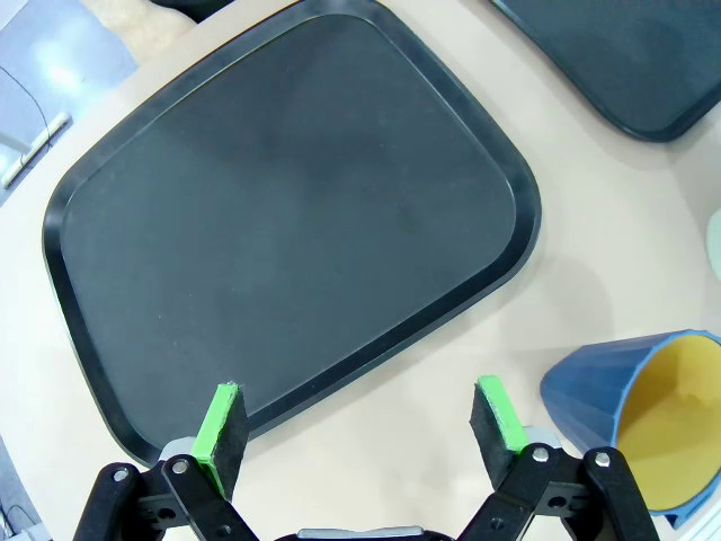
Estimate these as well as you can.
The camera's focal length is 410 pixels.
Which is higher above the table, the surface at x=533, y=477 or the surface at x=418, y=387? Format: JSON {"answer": "surface at x=533, y=477"}
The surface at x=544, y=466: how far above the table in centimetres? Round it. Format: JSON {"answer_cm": 16}
